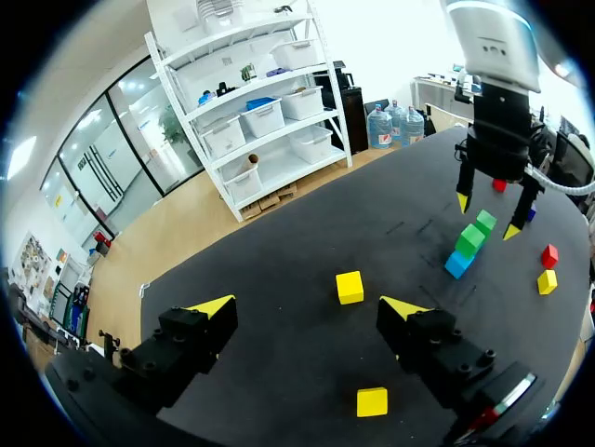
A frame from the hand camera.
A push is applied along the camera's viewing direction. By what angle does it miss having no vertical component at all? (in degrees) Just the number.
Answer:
43
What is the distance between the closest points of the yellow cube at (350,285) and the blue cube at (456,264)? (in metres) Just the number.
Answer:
0.123
